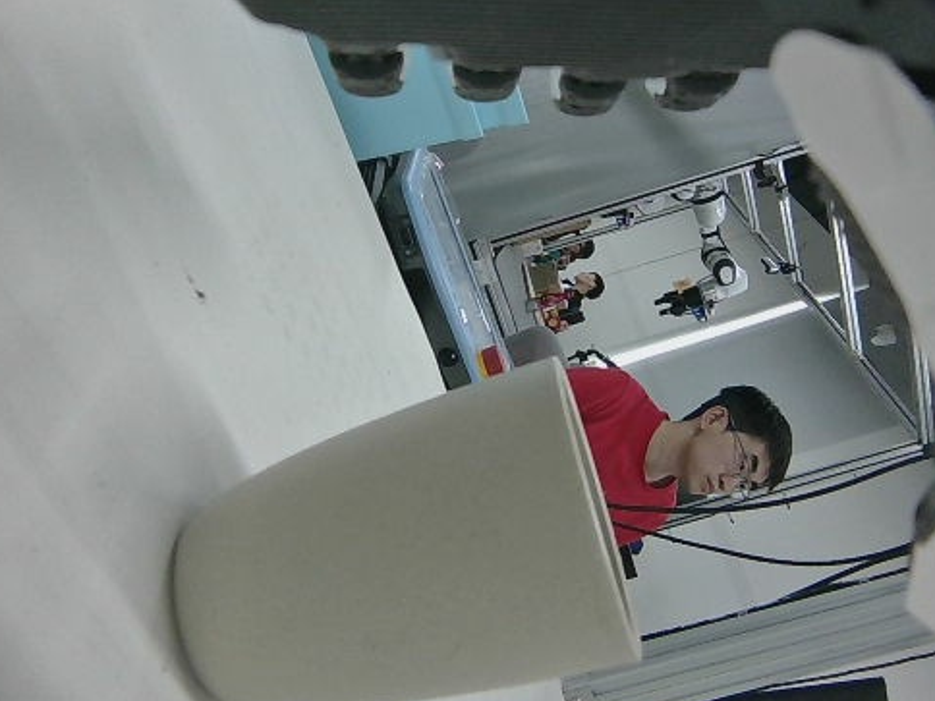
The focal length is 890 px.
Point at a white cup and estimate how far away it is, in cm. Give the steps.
Location: (427, 555)
Opposite edges: (356, 429), (425, 696)
Size in pixels = √((425 − 356)² + (696 − 429)²) = 276 px
Actual size ≈ 6.5 cm
Depth = focal length × actual size ÷ size in pixels = 890 × 6.5 ÷ 276 = 21.0 cm
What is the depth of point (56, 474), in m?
0.191
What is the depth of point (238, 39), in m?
0.410
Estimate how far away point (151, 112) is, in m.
0.293
